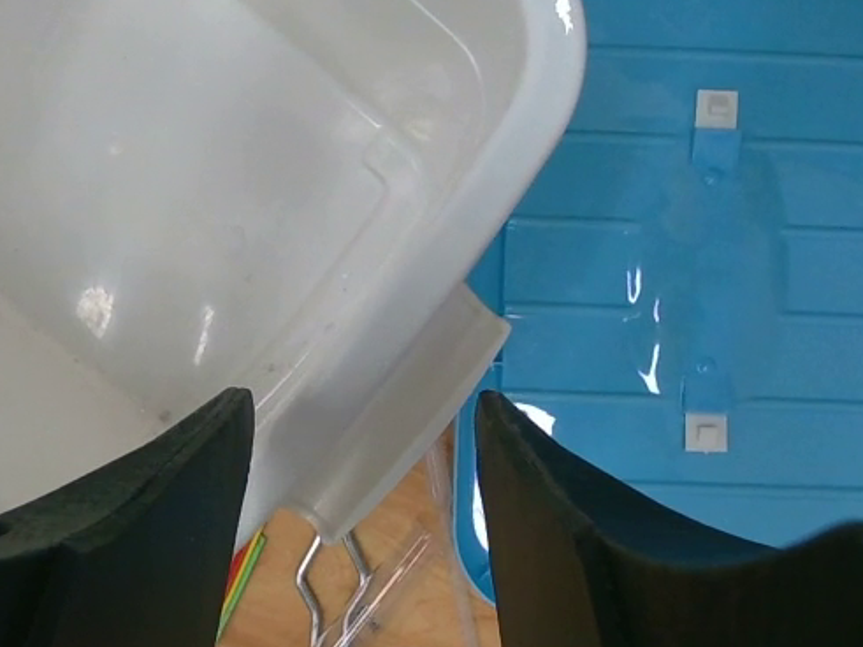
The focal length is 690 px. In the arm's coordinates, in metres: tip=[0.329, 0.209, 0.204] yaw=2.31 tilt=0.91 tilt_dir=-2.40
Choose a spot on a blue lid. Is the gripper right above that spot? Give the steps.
Blue lid: at (719, 276)
Going straight down, the gripper lands at: (365, 402)
Offset right in the picture ≈ 0.164 m
Offset up in the picture ≈ 0.048 m
Picture right, in the arm's axes = (cos(yaw), sin(yaw)) = (cos(2.31), sin(2.31)) = (-0.674, 0.739)
Picture up, in the arm's axes = (-sin(yaw), cos(yaw)) = (-0.739, -0.674)
Move = offset right × picture right + offset up × picture up = 0.164 × (-0.674, 0.739) + 0.048 × (-0.739, -0.674) = (-0.146, 0.089) m
Goal = tip + move = (0.329, 0.209) + (-0.146, 0.089) = (0.183, 0.298) m
Length of the move = √((-0.146)² + 0.089²) = 0.171 m
Lined up (within 0.02 m)? 0.171 ≥ 0.02, so no
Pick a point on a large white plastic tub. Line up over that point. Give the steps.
Large white plastic tub: at (173, 150)
Going straight down, the gripper lands at: (365, 402)
Offset right in the picture ≈ -0.102 m
Offset up in the picture ≈ 0.112 m
Picture right, in the arm's axes = (cos(yaw), sin(yaw)) = (cos(2.31), sin(2.31)) = (-0.674, 0.739)
Picture up, in the arm's axes = (-sin(yaw), cos(yaw)) = (-0.739, -0.674)
Move = offset right × picture right + offset up × picture up = -0.102 × (-0.674, 0.739) + 0.112 × (-0.739, -0.674) = (-0.014, -0.151) m
Goal = tip + move = (0.329, 0.209) + (-0.014, -0.151) = (0.315, 0.058) m
Length of the move = √((-0.014)² + (-0.151)²) = 0.152 m
Lined up before the move (within 0.02 m)? 0.152 ≥ 0.02, so no
